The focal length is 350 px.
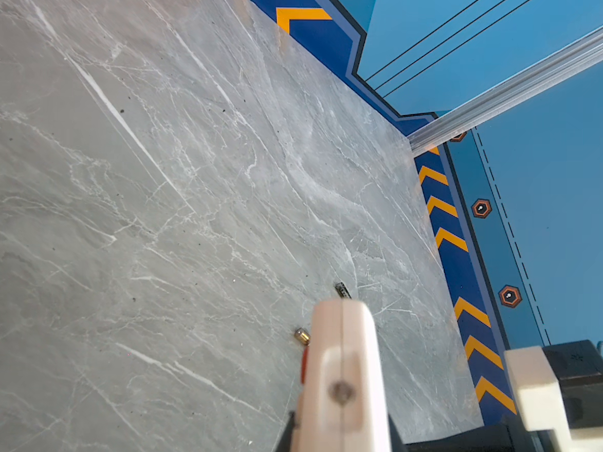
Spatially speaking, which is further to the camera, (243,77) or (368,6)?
(368,6)

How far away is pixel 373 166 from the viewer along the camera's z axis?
0.631 m

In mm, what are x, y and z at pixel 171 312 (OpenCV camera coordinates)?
(-94, 60, 267)

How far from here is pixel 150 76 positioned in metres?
0.326

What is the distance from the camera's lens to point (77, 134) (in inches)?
10.30

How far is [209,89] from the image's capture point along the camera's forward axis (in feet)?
1.233

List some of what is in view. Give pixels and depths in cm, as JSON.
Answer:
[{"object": "remote", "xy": [340, 338], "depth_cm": 7.3}]

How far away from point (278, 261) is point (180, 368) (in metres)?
0.140

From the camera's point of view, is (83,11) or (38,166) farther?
(83,11)

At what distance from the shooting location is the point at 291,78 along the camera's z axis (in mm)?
510

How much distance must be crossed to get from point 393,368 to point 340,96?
0.435 metres

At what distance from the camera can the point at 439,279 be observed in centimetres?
70.7

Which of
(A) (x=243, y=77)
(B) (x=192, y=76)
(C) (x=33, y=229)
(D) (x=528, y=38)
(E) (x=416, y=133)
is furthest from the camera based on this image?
(E) (x=416, y=133)

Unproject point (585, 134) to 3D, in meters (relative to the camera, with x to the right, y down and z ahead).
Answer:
(0.586, -0.176, 0.653)

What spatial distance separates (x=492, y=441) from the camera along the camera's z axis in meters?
0.214

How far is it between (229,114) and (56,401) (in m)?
0.279

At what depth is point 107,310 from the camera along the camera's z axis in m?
0.238

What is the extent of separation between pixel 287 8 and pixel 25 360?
0.529 m
